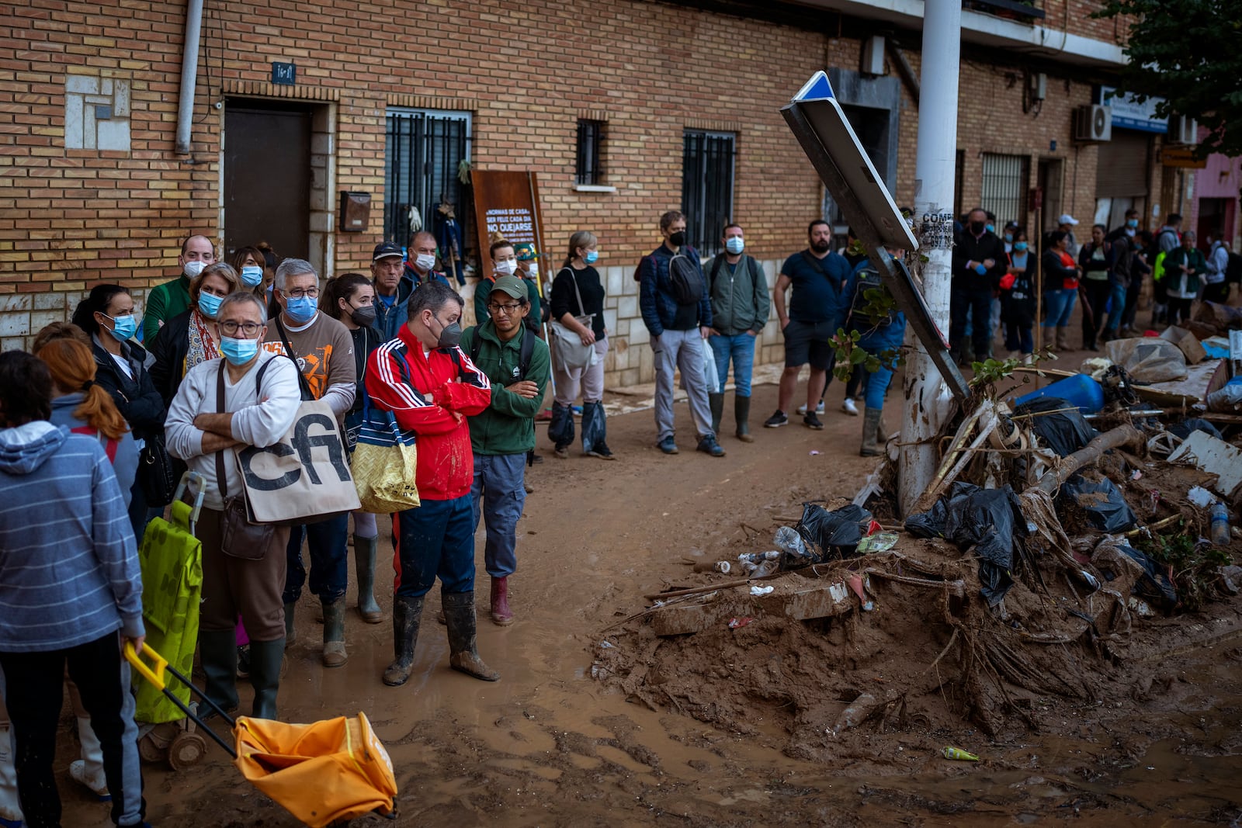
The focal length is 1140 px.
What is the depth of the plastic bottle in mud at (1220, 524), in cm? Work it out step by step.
Edges: (1219, 502), (1220, 545)
Physical size ≈ 28.0 cm
Size in the image = sqrt((1220 - 1219)^2 + (545 - 502)^2) = 43 px
Distance from the camera = focal length * physical size / size in the image = 1140 * 28.0 / 43 = 742.3 cm
